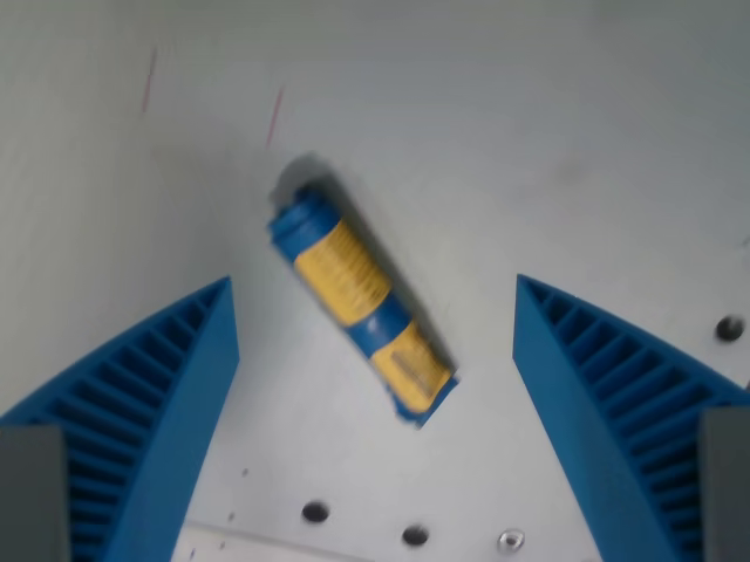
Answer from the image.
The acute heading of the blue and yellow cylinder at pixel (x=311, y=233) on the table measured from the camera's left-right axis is 57 deg.
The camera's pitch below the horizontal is 67 deg.
